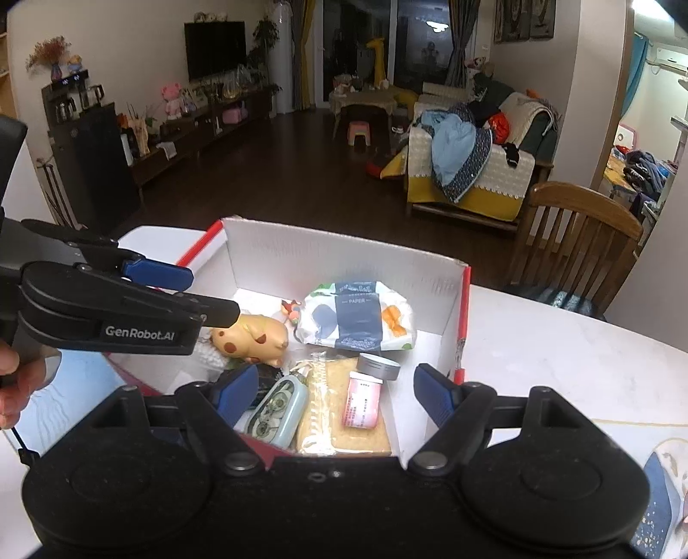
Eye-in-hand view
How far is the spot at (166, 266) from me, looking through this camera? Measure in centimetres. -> 20.7
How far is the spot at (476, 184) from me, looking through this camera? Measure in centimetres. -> 155.3
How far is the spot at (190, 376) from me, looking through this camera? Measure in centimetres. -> 32.2
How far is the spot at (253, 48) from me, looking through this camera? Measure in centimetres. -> 312.9
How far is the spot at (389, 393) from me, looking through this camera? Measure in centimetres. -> 31.3
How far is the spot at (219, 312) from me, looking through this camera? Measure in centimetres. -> 17.9
